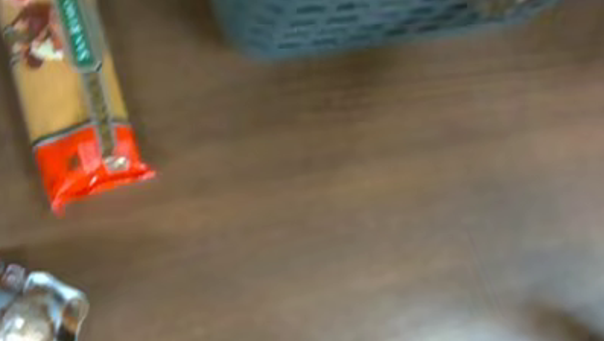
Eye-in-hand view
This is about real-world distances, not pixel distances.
Q1. Let me check the distance from the spot at [580, 300] to the spot at [575, 63].
A1. approx. 10.6 inches

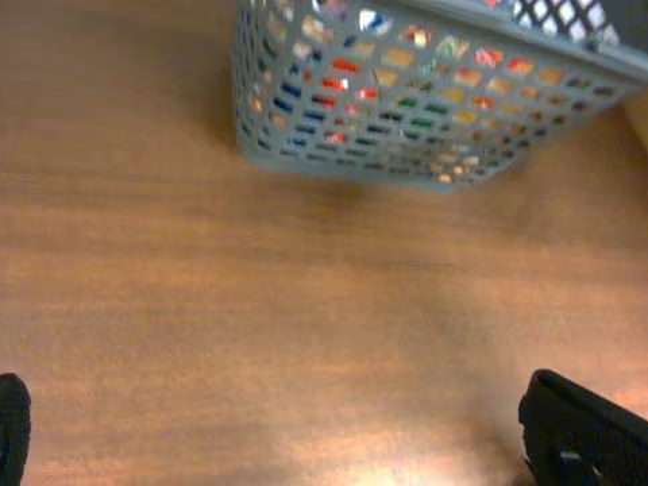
Q2. Let me check the distance from the spot at [195, 22] to the spot at [289, 35].
A2. approx. 12.1 inches

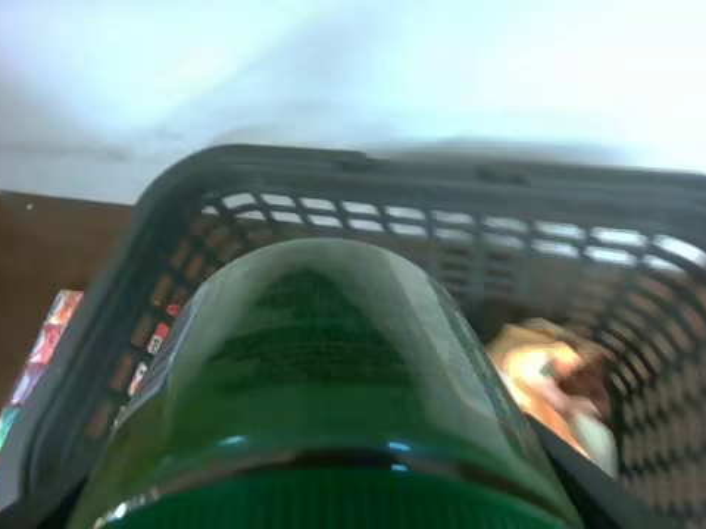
Q3. Let me check the distance from the spot at [9, 43] to the spot at [314, 204].
A3. approx. 16.0 inches

